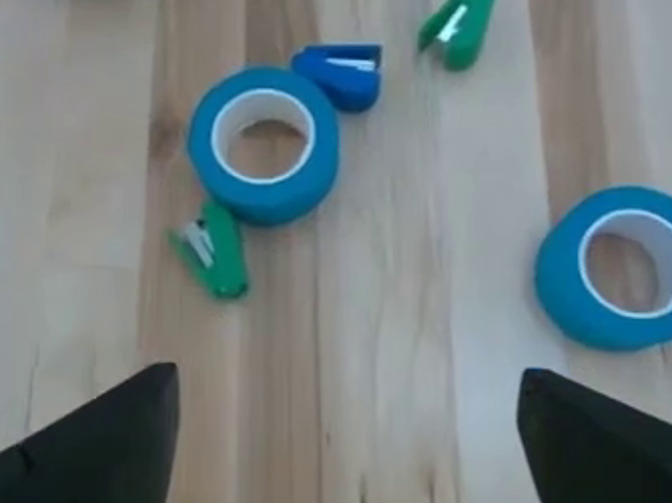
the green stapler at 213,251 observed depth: 26.3 cm
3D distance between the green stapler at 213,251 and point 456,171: 11.0 cm
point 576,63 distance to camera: 30.2 cm
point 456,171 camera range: 28.9 cm
